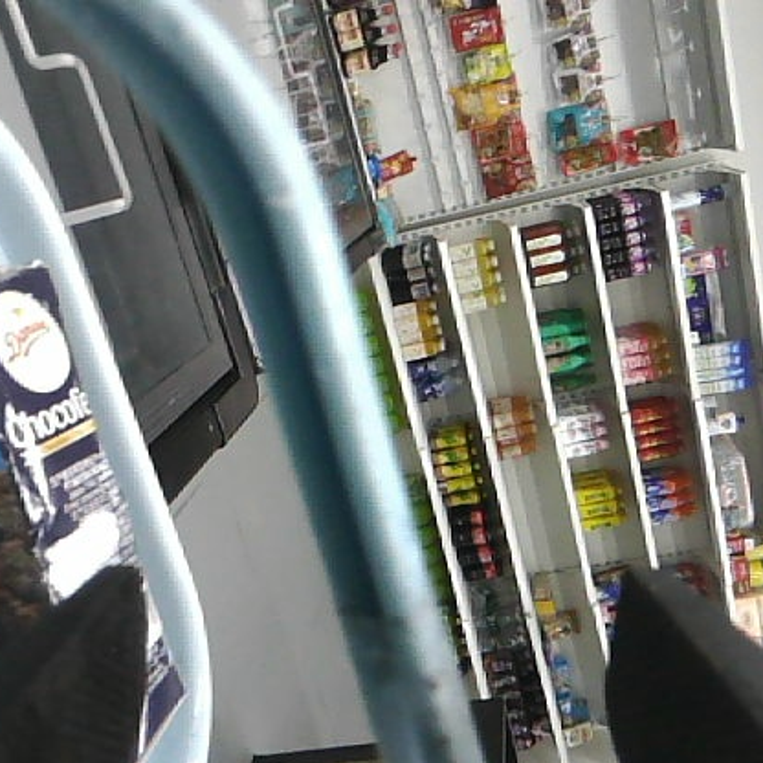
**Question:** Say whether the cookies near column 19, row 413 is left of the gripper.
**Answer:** yes

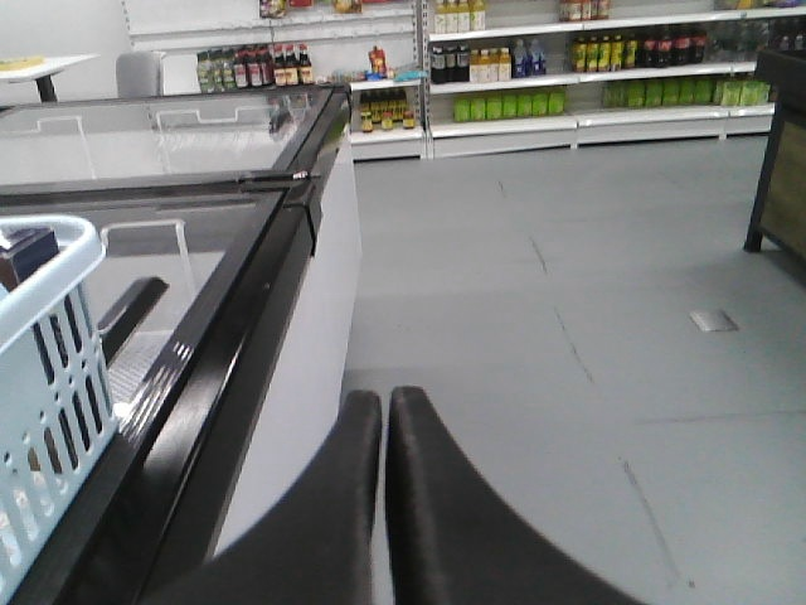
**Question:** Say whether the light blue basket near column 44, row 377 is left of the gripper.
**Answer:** yes

